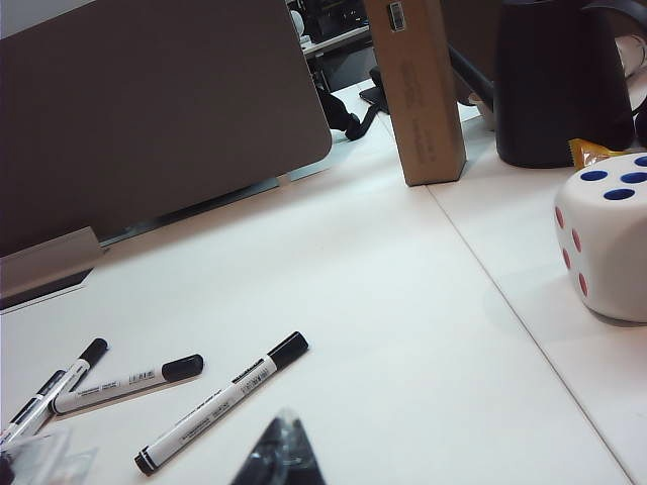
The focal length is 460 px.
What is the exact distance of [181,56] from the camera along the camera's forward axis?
68.0 centimetres

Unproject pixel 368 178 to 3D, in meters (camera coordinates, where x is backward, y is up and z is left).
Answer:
(-0.689, 0.094, -0.059)

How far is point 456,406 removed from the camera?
0.28 meters

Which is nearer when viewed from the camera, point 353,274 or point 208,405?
point 208,405

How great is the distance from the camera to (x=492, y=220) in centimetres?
46.3

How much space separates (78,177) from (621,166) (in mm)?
754

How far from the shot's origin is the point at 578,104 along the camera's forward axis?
1.588 ft

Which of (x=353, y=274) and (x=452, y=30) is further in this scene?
(x=452, y=30)

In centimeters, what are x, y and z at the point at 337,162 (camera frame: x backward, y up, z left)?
(-81.5, 14.0, -1.4)

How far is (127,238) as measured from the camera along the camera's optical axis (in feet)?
2.69

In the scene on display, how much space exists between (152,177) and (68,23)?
24.3 centimetres

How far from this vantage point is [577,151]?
1.602 feet

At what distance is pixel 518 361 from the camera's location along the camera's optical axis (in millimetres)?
296

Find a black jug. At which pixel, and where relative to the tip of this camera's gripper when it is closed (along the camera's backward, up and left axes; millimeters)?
(560, 82), offset (-388, 204, -251)

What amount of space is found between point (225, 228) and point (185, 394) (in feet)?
1.17

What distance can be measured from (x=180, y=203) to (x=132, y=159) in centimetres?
10.2

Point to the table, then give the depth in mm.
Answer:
(405, 332), 355 mm

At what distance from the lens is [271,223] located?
0.66m

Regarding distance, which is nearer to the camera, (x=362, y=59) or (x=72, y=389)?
(x=72, y=389)
